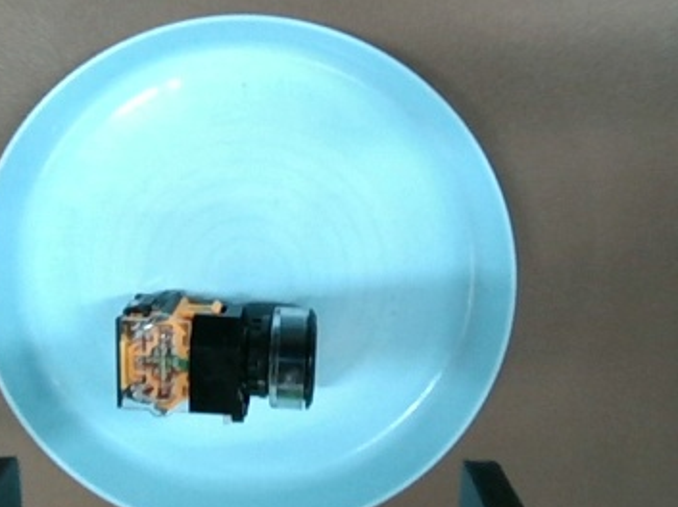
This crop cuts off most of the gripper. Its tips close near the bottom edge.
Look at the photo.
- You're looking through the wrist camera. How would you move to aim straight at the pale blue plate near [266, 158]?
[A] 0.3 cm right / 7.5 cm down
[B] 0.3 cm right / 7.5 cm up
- [B]
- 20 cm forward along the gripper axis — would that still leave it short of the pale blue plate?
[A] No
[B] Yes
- [A]
